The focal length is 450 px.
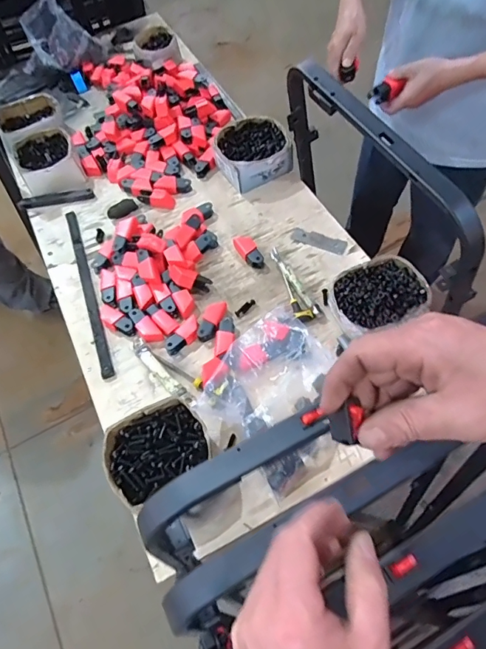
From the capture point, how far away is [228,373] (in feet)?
2.527

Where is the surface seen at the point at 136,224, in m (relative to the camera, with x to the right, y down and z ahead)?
(-0.228, -0.214, 0.957)

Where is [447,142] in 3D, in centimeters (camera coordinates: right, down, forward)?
(48.2, -42.9, 105.4)

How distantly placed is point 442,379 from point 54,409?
158.6cm

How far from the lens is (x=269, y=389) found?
0.786 m

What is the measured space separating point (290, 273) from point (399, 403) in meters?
0.614

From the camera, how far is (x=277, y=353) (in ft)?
2.577

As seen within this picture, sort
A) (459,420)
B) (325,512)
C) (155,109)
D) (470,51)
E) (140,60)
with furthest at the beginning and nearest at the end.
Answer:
(140,60) → (155,109) → (470,51) → (325,512) → (459,420)

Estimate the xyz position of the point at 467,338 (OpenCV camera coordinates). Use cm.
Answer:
(13.6, 0.9, 27.1)

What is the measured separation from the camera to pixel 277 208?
3.324 feet

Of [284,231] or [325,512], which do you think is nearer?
[325,512]

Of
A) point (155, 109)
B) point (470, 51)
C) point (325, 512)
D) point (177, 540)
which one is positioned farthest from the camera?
point (155, 109)

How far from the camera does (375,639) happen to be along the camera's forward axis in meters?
0.270

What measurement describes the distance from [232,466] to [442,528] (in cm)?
68.2

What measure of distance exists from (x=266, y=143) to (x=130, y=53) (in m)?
0.624

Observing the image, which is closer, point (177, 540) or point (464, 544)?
point (177, 540)

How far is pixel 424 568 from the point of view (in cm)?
91.1

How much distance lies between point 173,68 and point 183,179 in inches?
16.37

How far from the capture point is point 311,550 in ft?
0.933

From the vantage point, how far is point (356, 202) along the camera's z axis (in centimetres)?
144.8

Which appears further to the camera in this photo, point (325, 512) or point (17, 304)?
point (17, 304)

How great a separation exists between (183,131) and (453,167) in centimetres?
66.7

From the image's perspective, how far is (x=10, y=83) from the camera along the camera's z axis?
1347mm
